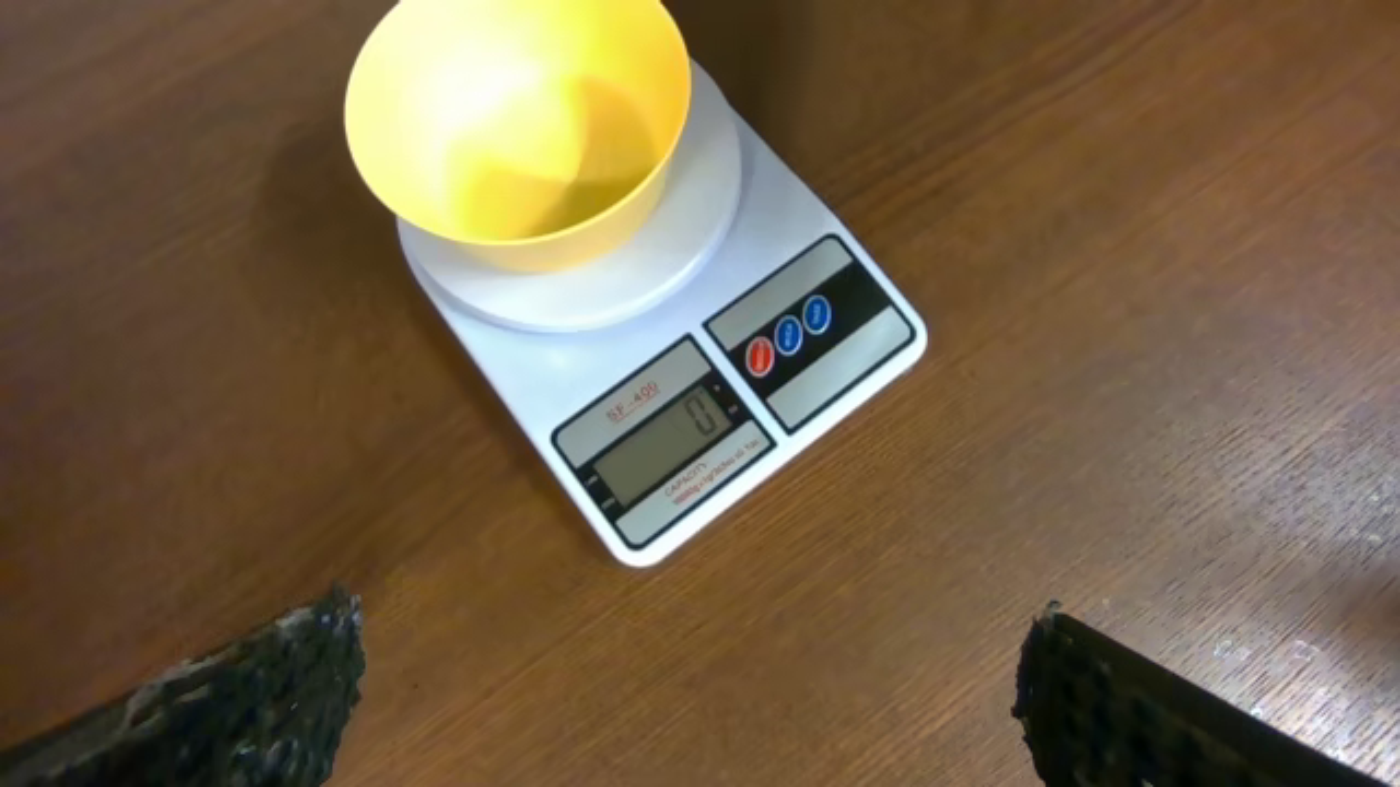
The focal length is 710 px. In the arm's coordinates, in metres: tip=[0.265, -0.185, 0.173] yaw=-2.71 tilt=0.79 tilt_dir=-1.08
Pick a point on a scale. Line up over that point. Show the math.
Scale: pixel (681, 416)
Going straight down, the gripper lands at: (723, 639)
Error right in the image ≈ -0.016 m
Error up in the image ≈ 0.081 m
Image right, in the arm's axes = (cos(yaw), sin(yaw)) = (cos(-2.71), sin(-2.71)) = (-0.908, -0.418)
Image up, in the arm's axes = (-sin(yaw), cos(yaw)) = (0.418, -0.908)
Move = error right × image right + error up × image up = -0.016 × (-0.908, -0.418) + 0.081 × (0.418, -0.908) = (0.048, -0.067) m
Goal = tip + move = (0.265, -0.185) + (0.048, -0.067) = (0.313, -0.252) m
Distance to move = √(0.048² + (-0.067)²) = 0.082 m
Lined up to begin with (within 0.02 m)? 0.082 ≥ 0.02, so no
